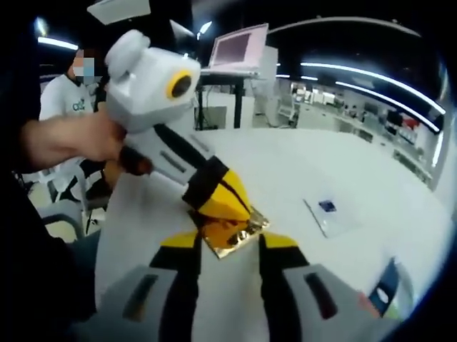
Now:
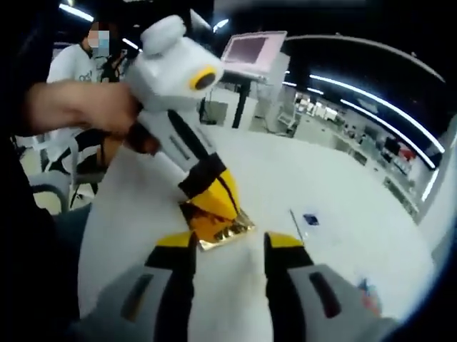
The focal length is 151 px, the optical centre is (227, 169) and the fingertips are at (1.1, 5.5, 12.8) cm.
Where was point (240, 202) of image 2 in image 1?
[250, 201]
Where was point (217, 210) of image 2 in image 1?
[227, 215]
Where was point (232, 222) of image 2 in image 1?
[246, 223]
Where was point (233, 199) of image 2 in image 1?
[241, 200]
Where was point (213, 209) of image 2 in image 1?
[223, 215]
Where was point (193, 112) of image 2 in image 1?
[182, 121]
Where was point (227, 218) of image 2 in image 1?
[240, 220]
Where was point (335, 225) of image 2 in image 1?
[352, 208]
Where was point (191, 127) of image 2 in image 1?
[184, 137]
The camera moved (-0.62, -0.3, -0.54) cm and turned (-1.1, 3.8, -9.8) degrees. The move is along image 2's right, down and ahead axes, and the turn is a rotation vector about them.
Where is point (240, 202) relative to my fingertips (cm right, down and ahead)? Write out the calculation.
Same point in image 1: (250, 201)
Lens distortion: small
Corrected for the turn = (250, 201) rotated by (1.1, -3.8, 9.8) degrees = (234, 200)
Shift in x = 234 - 240 = -6 px, too small to triangulate
Estimated depth ~ 17.9 cm
Right of the camera ~ 1.5 cm
Down from the camera ~ 4.1 cm
Offset = (right, down, depth) - fingertips = (1.5, 4.1, 17.9) - (1.1, 5.5, 12.8) = (0.4, -1.4, 5.1) cm
Would closing now pinch that exact spot? no
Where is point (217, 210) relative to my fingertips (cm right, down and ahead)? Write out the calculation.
Same point in image 1: (227, 215)
Lens distortion: small
Corrected for the turn = (227, 215) rotated by (1.1, -3.8, 9.8) degrees = (209, 211)
Shift in x = 209 - 217 = -8 px, too small to triangulate
Estimated depth ~ 13.9 cm
Right of the camera ~ -1.0 cm
Down from the camera ~ 4.0 cm
Offset = (right, down, depth) - fingertips = (-1.0, 4.0, 13.9) - (1.1, 5.5, 12.8) = (-2.1, -1.5, 1.1) cm
Would closing now pinch that exact spot? maybe
